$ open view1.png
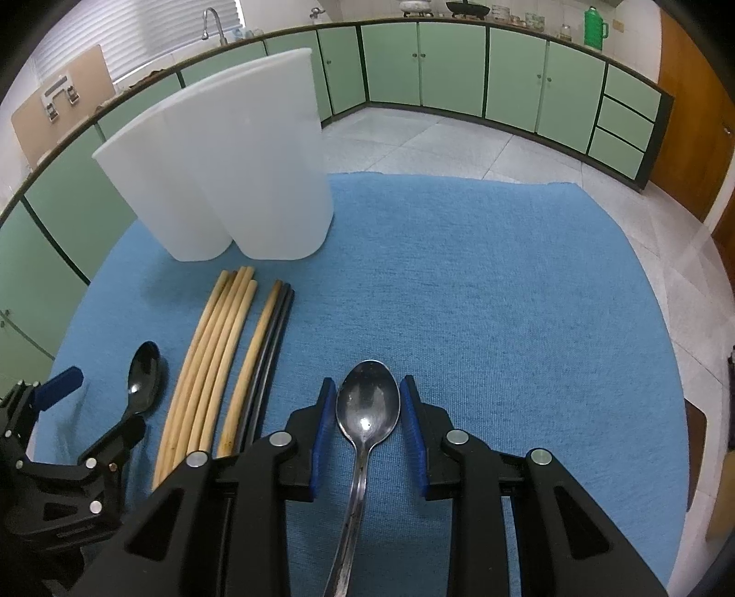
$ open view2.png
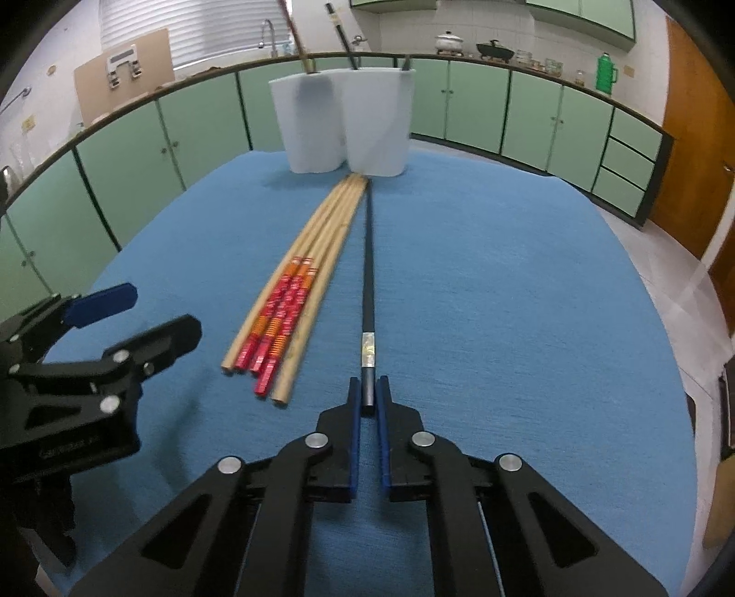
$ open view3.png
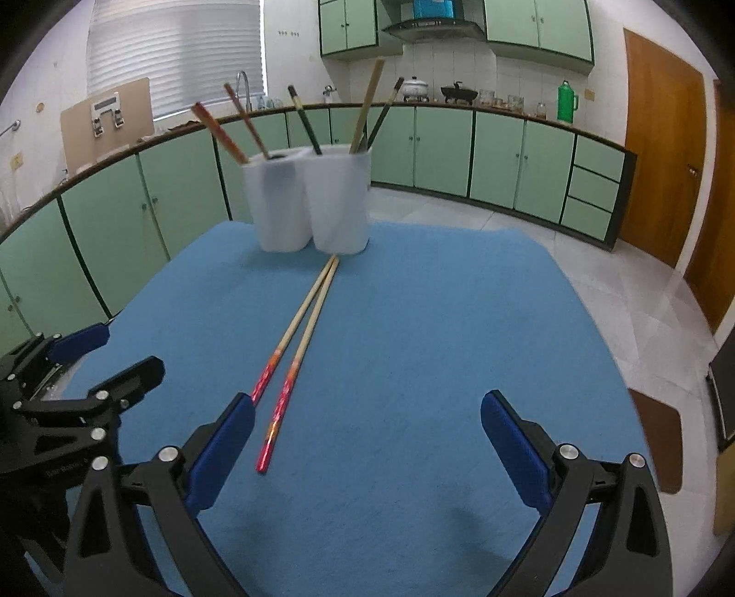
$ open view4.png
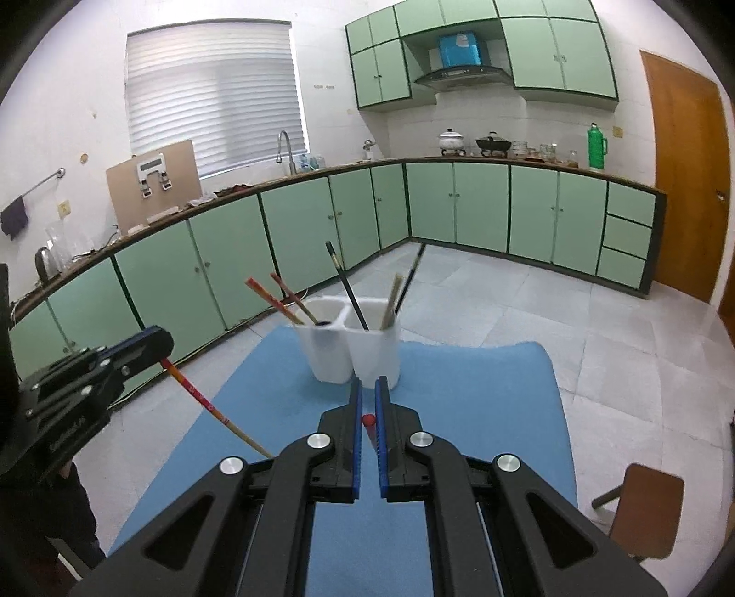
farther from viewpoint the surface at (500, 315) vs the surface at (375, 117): The surface at (375, 117)
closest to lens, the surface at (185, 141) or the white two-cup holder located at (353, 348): The white two-cup holder located at (353, 348)
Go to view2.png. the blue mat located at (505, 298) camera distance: 16cm
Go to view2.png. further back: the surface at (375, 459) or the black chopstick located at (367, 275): The black chopstick located at (367, 275)
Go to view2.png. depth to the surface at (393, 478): 6cm
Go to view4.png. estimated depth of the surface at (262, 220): 144cm
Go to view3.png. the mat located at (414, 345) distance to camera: 21cm
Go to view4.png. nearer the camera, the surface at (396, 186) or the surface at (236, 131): The surface at (236, 131)
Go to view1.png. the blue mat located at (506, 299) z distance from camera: 14cm
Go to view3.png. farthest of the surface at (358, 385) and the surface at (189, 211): The surface at (189, 211)
